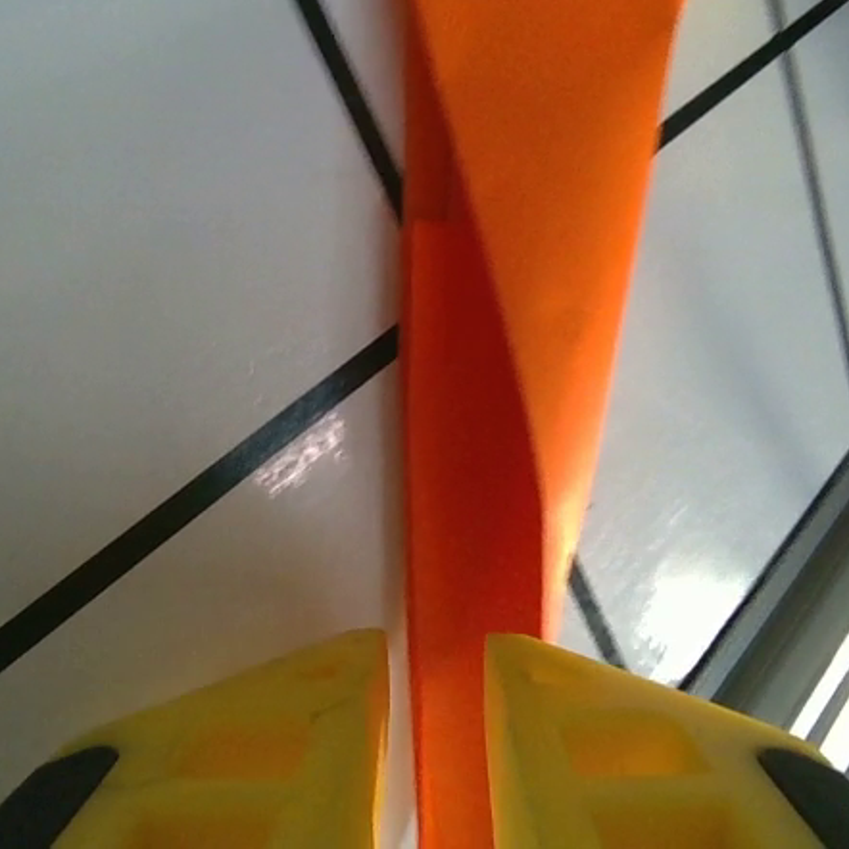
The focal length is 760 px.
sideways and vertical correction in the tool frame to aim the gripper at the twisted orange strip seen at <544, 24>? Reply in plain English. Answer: The in-plane displacement from the gripper axis to the twisted orange strip seen at <544, 24> amounts to 1.5 cm to the right and 7.1 cm up.
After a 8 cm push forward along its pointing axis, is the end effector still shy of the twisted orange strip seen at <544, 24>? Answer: no
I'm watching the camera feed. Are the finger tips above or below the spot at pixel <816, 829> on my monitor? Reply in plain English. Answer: The finger tips appear above the spot at pixel <816, 829> in the camera image.
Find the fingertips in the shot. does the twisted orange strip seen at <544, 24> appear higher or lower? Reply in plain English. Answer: In the shot, the twisted orange strip seen at <544, 24> appears higher than the fingertips.
